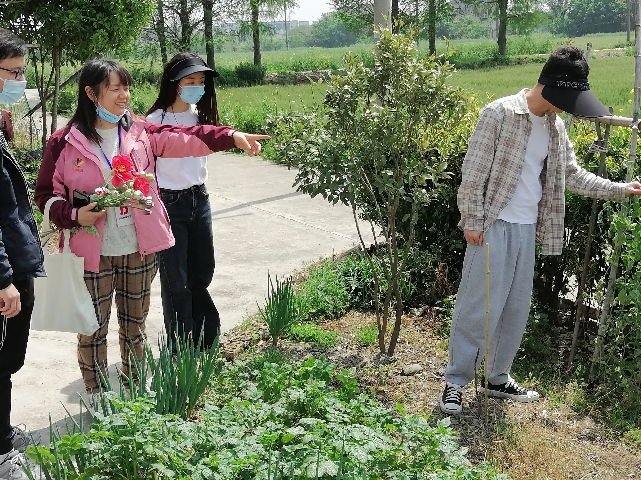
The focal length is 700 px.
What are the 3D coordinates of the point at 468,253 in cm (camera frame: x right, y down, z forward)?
(70, 6, 330)

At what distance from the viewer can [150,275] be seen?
3282 millimetres

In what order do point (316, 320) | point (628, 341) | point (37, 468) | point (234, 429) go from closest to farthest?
point (234, 429) → point (37, 468) → point (628, 341) → point (316, 320)

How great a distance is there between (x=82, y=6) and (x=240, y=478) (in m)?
5.48

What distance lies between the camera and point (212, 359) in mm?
2975

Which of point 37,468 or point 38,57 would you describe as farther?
point 38,57

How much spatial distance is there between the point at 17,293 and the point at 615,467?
8.12 feet

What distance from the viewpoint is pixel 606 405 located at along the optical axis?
11.1 feet

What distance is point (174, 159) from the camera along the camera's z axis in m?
3.47

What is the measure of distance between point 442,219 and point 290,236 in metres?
2.22

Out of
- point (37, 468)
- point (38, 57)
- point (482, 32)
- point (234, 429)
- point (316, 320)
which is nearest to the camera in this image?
point (234, 429)

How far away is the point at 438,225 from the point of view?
4701 millimetres

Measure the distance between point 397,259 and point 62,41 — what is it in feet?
14.9

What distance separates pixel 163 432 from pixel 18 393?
5.48ft

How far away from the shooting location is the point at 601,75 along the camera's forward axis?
22.0m

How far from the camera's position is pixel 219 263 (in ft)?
19.0

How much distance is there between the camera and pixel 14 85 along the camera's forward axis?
261 centimetres

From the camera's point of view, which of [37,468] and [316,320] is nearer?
[37,468]

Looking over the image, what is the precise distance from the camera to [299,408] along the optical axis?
2.76 metres

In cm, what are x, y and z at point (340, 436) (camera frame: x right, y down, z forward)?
(7, 64, 229)

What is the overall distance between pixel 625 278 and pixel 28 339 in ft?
10.7

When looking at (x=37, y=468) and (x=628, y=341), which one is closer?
(x=37, y=468)

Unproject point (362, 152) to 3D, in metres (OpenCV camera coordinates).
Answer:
(0.22, -0.46, 3.62)
